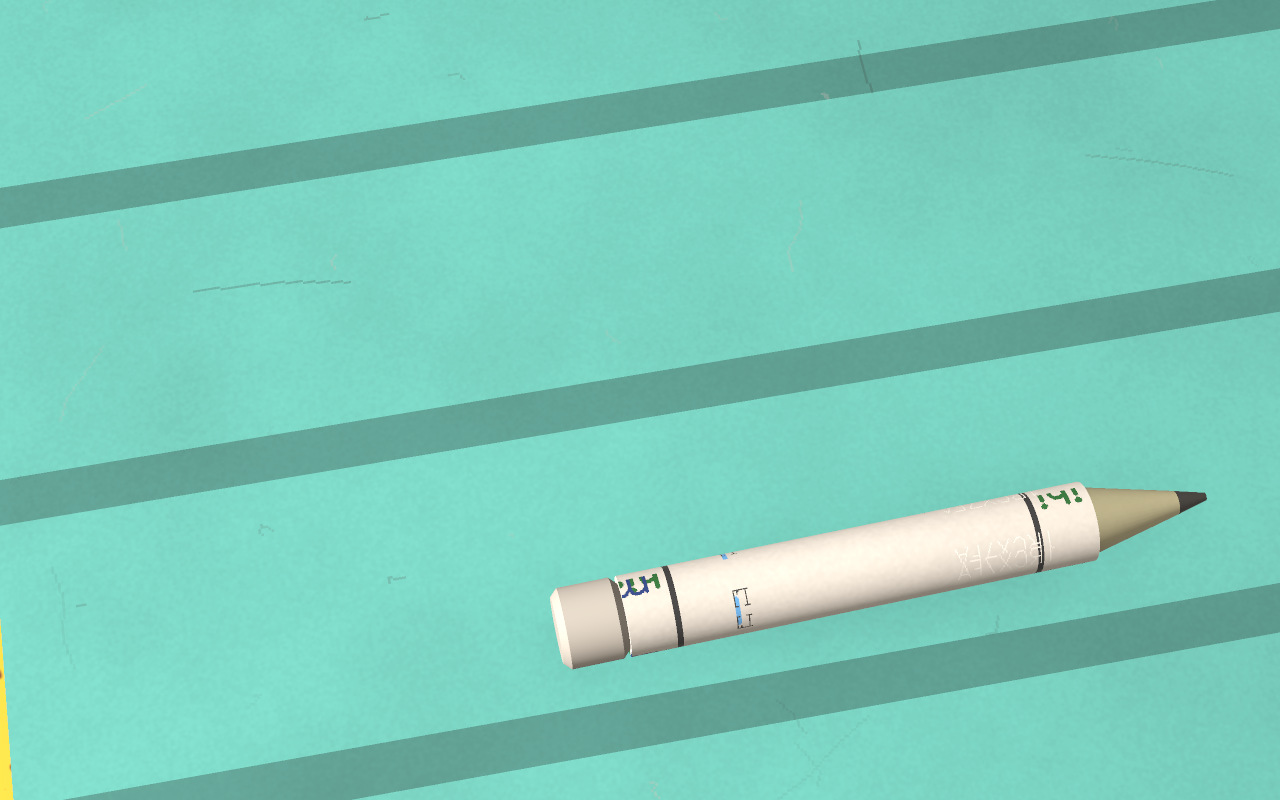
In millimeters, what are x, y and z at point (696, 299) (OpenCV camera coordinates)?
(8, -15, 320)

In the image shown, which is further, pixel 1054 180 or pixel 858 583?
pixel 1054 180

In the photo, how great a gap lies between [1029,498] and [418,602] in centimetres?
8.4

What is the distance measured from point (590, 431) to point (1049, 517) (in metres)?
0.07

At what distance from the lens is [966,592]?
302 millimetres

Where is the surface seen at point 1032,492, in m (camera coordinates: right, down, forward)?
(0.053, 0.012, 0.299)

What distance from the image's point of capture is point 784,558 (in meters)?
0.29

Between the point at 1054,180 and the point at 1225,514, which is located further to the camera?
the point at 1054,180

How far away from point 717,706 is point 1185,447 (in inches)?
3.00

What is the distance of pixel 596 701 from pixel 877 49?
4.38 inches

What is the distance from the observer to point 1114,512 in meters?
0.30

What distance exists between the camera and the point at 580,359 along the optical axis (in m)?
0.32

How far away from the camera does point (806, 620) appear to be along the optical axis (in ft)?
0.97

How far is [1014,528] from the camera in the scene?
0.965 feet

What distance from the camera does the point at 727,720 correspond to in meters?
0.29

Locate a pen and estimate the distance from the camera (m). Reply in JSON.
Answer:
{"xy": [850, 569], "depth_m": 0.292}

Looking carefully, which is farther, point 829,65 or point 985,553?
point 829,65

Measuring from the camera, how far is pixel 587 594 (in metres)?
0.29
